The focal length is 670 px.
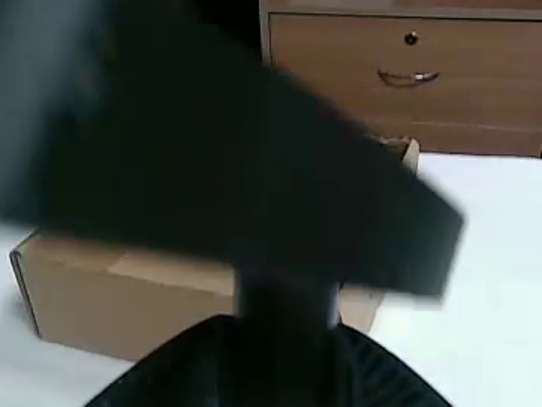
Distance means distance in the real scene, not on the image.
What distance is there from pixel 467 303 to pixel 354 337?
0.219m

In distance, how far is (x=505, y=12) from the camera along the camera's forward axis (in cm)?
108.0

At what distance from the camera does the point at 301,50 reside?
3.967 ft

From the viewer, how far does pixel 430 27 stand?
1.121 m

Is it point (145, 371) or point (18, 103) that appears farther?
point (145, 371)

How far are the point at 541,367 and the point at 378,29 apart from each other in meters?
0.934

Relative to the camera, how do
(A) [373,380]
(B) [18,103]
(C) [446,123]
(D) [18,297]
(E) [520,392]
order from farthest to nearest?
(C) [446,123] > (D) [18,297] > (E) [520,392] > (A) [373,380] > (B) [18,103]

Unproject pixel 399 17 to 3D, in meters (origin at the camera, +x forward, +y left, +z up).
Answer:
(1.129, -0.212, 0.308)

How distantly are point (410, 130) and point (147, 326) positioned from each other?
3.284 feet

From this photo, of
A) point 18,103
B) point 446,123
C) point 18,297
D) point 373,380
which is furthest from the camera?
point 446,123

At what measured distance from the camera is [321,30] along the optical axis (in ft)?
3.869

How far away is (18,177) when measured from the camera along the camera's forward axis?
61mm

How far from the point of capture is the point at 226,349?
13.0 cm

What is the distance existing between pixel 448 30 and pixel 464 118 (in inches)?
6.24

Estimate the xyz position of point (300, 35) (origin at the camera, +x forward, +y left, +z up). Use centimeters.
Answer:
(119.4, -5.1, 29.3)

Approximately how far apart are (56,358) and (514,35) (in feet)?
3.199

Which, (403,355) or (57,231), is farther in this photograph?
(403,355)

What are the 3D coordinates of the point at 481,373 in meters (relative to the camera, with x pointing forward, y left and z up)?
(0.290, -0.093, -0.075)

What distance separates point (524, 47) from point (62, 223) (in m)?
1.141

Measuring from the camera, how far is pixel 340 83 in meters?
1.218

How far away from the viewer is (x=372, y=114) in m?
1.232

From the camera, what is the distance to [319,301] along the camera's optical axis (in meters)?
0.124
